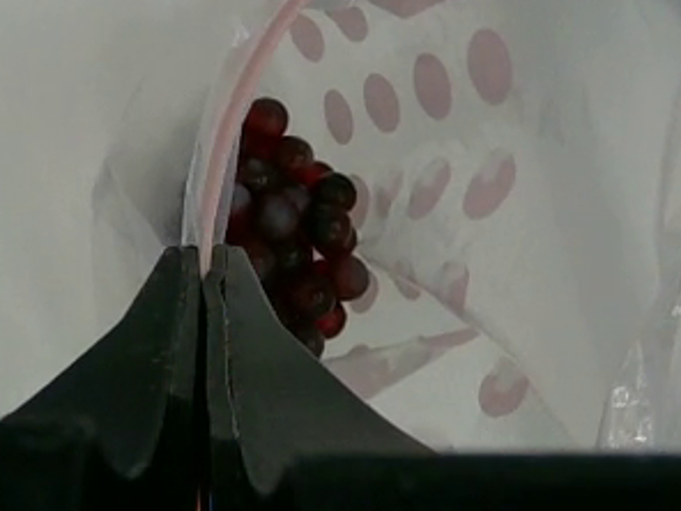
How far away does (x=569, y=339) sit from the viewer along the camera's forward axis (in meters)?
0.515

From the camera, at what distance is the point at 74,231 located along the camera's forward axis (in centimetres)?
39.6

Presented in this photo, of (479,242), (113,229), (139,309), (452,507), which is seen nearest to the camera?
(452,507)

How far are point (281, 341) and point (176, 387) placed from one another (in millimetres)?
18

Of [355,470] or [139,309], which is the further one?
[139,309]

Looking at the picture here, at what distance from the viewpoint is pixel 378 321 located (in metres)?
0.456

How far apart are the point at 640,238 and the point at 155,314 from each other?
494 mm

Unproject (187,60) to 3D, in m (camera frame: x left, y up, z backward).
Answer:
(0.077, 0.098, -0.442)

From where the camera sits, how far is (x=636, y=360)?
53.7cm

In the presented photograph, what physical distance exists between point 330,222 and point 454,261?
0.122 metres

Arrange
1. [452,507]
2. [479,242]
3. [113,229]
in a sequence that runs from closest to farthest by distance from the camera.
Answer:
1. [452,507]
2. [113,229]
3. [479,242]

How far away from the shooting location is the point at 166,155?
0.426 m

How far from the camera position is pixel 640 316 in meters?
0.547

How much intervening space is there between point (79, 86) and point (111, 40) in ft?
0.102

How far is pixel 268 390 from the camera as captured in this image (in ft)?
0.292

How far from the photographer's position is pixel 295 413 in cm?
8.3

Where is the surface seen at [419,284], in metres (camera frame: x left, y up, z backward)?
(-0.039, -0.014, -0.473)

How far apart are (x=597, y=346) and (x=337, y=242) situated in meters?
0.203

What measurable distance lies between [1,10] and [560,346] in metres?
0.338

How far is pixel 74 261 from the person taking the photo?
39.3 centimetres

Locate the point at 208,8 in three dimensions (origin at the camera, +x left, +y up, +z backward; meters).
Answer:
(0.068, 0.129, -0.454)

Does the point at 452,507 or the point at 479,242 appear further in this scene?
the point at 479,242

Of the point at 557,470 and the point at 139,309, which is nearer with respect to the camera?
the point at 557,470
